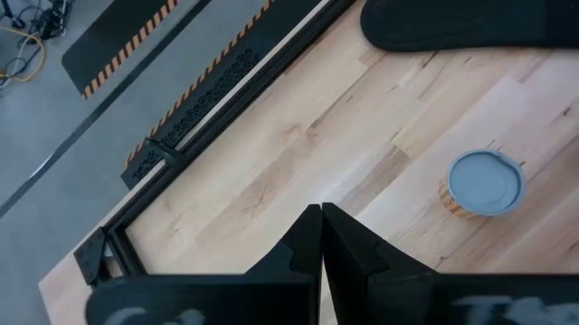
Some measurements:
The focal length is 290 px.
How far from the camera would you say the point at (527, 35) is? In centimeters, please. Just the number. 34
How far is the point at (305, 223) from where the picture was taken? In centimeters, please. Just the number. 9
The point at (365, 98) and the point at (10, 66): which one is nearer to the camera? point at (365, 98)
